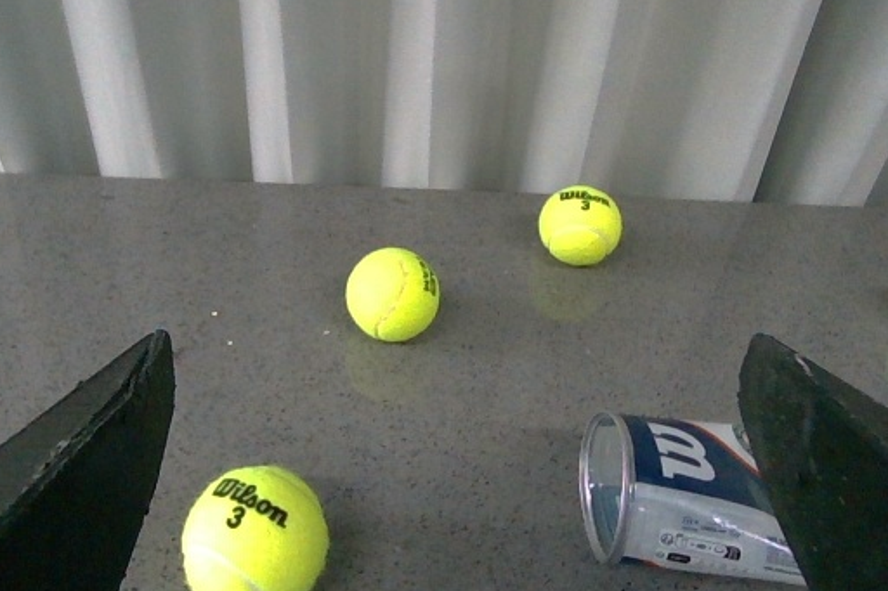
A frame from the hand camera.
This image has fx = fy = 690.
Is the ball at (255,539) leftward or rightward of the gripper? Easy: left.
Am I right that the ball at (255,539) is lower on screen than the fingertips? Yes.
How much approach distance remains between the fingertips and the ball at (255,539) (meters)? 0.117 m or so.
